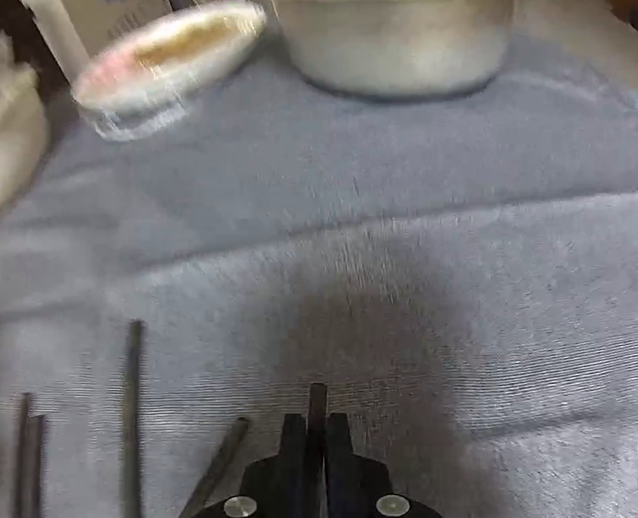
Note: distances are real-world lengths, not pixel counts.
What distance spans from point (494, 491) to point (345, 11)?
0.26 metres

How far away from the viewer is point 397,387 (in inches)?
6.14

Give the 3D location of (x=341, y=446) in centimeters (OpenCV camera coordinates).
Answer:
(0.6, 4.9, 10.2)

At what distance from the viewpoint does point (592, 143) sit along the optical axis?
230 millimetres

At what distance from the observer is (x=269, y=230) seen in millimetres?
217

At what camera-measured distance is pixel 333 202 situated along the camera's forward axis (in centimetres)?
22.2

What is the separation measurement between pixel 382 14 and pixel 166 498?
275 millimetres

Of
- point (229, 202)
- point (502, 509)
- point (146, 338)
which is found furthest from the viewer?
point (229, 202)

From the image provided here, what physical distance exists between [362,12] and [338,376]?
208mm

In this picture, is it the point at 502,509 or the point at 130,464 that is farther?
the point at 130,464

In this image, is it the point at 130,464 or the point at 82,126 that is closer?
the point at 130,464

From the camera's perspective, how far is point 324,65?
0.897 ft

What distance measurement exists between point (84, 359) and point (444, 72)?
0.28m

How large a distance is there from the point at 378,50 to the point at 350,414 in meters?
0.22

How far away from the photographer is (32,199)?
0.29m

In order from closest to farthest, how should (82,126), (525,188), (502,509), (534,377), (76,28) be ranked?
(502,509) → (534,377) → (525,188) → (82,126) → (76,28)

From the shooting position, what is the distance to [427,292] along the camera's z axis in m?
0.18

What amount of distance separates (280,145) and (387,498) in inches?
8.90

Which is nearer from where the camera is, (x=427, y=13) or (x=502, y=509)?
(x=502, y=509)

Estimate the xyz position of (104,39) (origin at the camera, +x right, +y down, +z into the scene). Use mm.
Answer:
(-878, -960, 1412)

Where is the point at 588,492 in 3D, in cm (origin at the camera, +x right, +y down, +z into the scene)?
(10.5, 8.4, 11.5)

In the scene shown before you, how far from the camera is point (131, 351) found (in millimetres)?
185

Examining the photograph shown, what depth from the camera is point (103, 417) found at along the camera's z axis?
0.17 m
